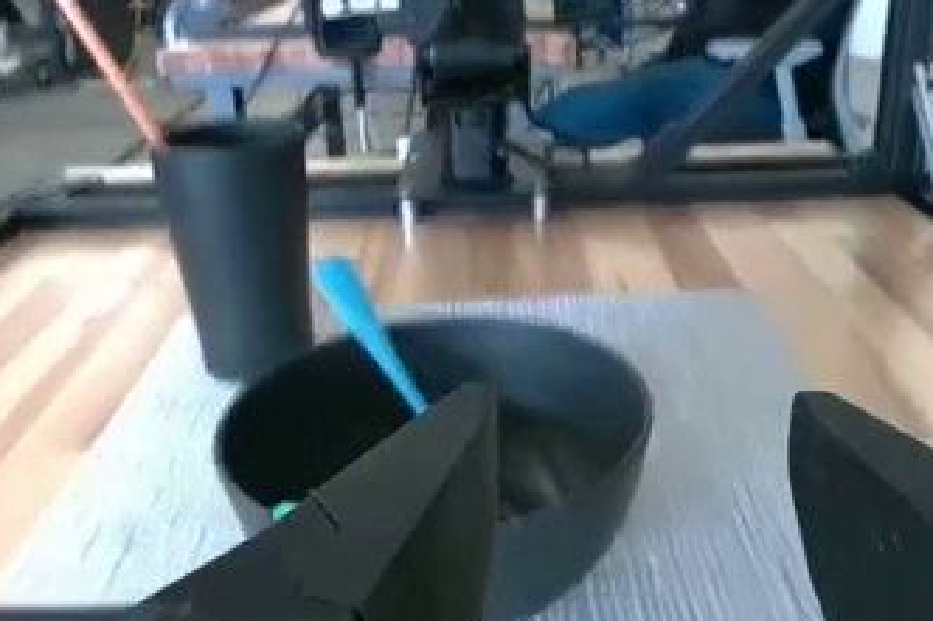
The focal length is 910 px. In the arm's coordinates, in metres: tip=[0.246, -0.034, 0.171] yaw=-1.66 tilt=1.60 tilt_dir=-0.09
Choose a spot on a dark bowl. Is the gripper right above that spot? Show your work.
Dark bowl: at (321, 408)
Going straight down, the gripper lands: below the picture
Offset right in the picture ≈ -0.115 m
Offset up in the picture ≈ 0.229 m
Picture right, in the arm's axes = (cos(yaw), sin(yaw)) = (cos(-1.66), sin(-1.66)) = (-0.089, -0.996)
Picture up, in the arm's axes = (-sin(yaw), cos(yaw)) = (0.996, -0.089)
Move = offset right × picture right + offset up × picture up = -0.115 × (-0.089, -0.996) + 0.229 × (0.996, -0.089) = (0.238, 0.094) m
New position = tip + move = (0.246, -0.034) + (0.238, 0.094) = (0.484, 0.060) m
Distance to move = √(0.238² + 0.094²) = 0.256 m
Lined up (within 0.02 m)? 0.256 ≥ 0.02, so no
